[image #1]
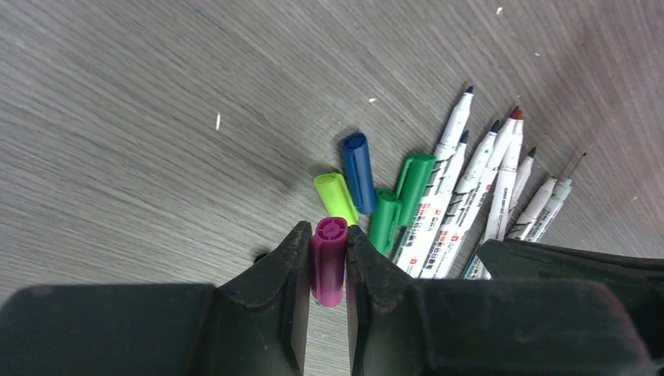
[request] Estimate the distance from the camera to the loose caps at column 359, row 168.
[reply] Around 15.9 centimeters.
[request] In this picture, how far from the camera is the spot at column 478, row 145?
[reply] Around 18.9 centimeters.
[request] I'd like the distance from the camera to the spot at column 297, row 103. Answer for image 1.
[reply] Around 14.7 centimeters.
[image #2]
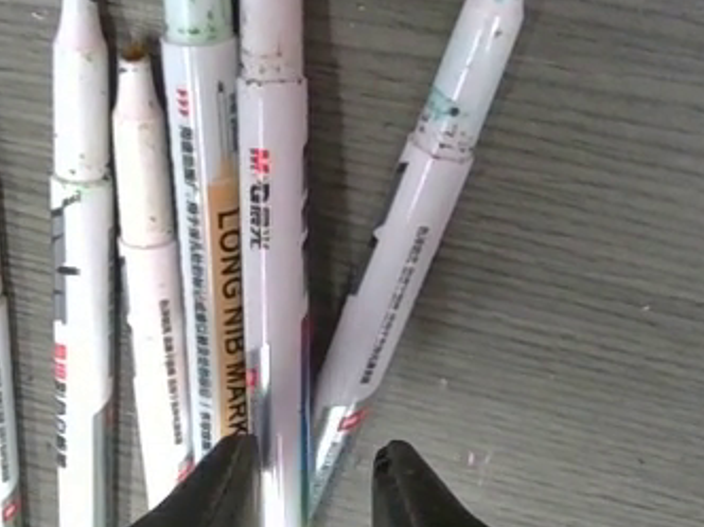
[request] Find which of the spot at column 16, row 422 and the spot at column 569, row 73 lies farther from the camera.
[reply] The spot at column 16, row 422.
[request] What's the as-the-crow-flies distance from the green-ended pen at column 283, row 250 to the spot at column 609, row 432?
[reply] Around 6.5 centimeters.
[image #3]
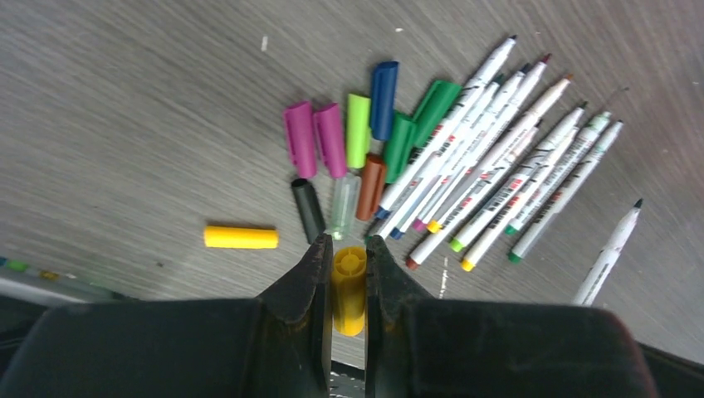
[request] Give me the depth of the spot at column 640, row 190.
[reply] Around 30.8 centimeters.
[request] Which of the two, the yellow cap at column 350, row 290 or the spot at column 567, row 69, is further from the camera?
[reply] The spot at column 567, row 69.
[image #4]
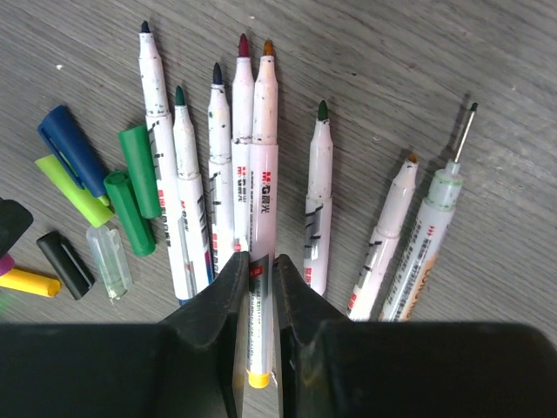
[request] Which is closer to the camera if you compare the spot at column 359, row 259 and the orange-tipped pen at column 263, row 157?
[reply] The orange-tipped pen at column 263, row 157.
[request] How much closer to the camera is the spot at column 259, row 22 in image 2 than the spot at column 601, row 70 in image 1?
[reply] 6.5 centimeters.
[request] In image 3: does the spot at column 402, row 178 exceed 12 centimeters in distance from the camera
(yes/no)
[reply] Yes.
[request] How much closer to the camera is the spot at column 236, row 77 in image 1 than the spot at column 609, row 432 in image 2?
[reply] 2.3 centimeters.
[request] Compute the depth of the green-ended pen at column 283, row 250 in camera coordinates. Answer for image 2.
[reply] Around 14.3 centimeters.
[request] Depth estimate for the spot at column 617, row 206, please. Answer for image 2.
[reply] Around 13.9 centimeters.
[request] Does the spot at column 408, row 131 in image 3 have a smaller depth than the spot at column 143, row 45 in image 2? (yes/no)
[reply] No.
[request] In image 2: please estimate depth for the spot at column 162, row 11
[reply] Around 13.8 centimeters.
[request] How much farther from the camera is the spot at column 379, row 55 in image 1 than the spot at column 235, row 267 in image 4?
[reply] 3.0 centimeters.
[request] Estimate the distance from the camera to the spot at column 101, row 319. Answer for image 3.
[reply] Around 3.3 centimeters.
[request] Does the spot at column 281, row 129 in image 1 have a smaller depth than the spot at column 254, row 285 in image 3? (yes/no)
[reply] Yes.
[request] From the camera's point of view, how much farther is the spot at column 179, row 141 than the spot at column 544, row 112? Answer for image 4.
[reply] Around 3.0 centimeters.
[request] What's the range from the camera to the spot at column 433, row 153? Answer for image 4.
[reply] Around 13.0 centimeters.
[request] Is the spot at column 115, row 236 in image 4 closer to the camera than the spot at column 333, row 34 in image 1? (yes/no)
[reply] No.
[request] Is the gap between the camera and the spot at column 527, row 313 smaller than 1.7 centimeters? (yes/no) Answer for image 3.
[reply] No.
